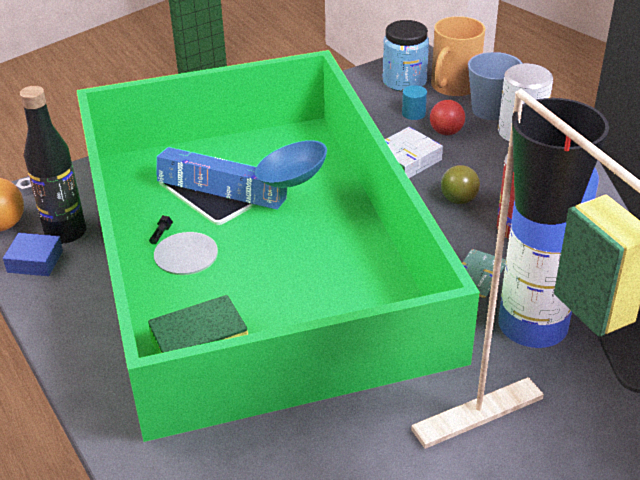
(1) Distance from camera to the cup at (x=486, y=87): does it exceed 2.2 ft? (yes/no)
Solution: yes
(2) Estimate how far from the lens the jar at (x=405, y=54) is.
Solution: 5.3 ft
(3) Which is closer to the camera if you compare the surface at (x=357, y=151) and the sponge at (x=600, y=265)?
Solution: the sponge at (x=600, y=265)
(4) How far is the box at (x=217, y=177) from me, looking through this camera?
Solution: 4.6 ft
(5) What is the depth value of the surface at (x=441, y=248)?
Solution: 3.8 ft
(6) Estimate how far from the lens the surface at (x=579, y=127) is.
Solution: 2.8 ft
